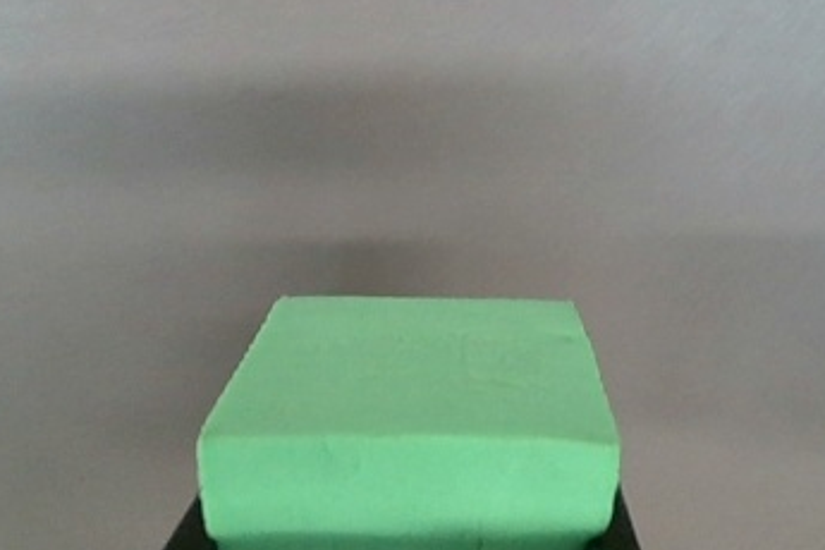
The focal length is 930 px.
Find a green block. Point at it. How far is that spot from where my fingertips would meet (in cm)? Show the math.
Where the fingertips would meet: pixel (413, 508), depth ~ 16.4 cm
Green block: pixel (407, 455), depth ~ 12.7 cm
Ahead = object depth - fingertip depth = 12.7 - 16.4 = -3.7 cm
Right of the fingertips ~ 0.2 cm
Down from the fingertips ~ -2.1 cm
Total distance = sqrt(ahead**2 + right**2 + down**2) = sqrt((-3.7)**2 + 0.2**2 + (-2.1)**2) = 4.3 cm
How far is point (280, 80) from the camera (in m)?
0.282
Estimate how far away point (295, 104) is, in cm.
28.3
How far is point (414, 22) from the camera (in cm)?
27.5
